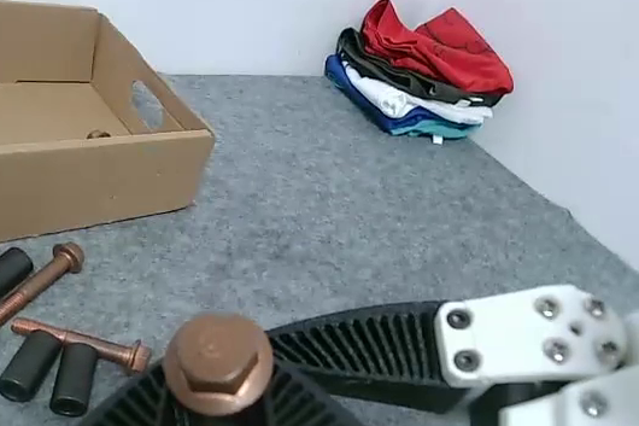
The copper-coloured bolt at (217, 366) has a width of twenty-two millimetres.
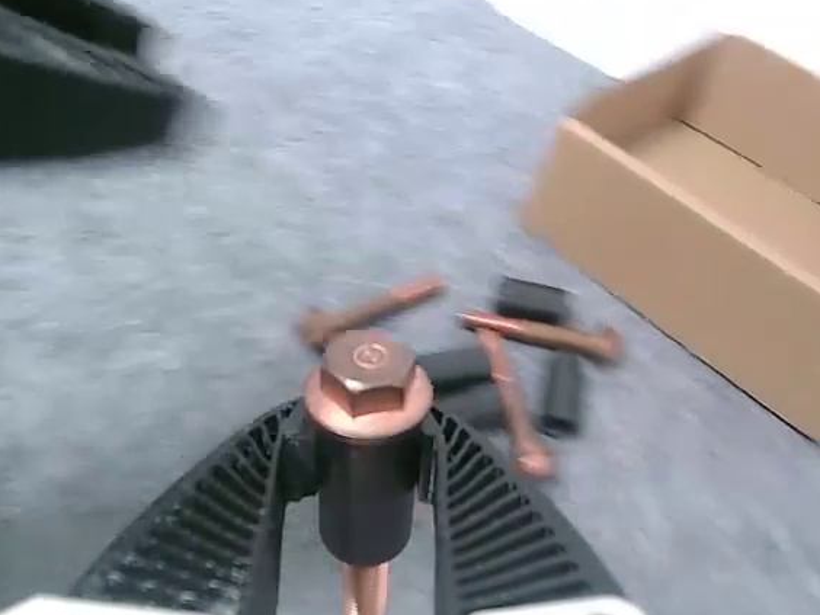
The hex-headed bolt at (368, 368) has a width of sixteen millimetres.
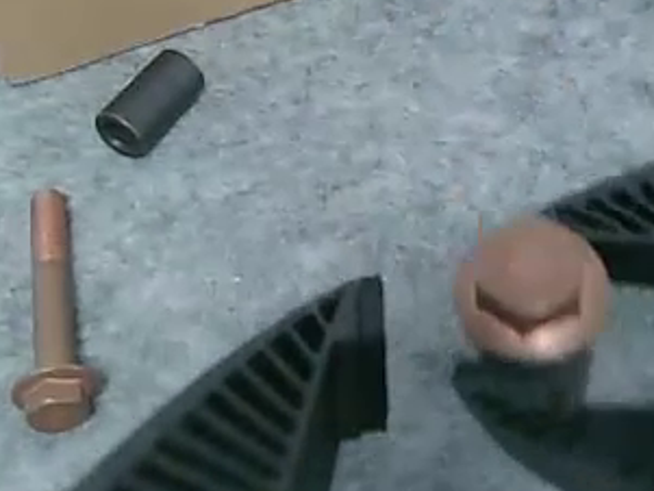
The copper-coloured threaded bolt at (531, 287) has a width of twenty millimetres.
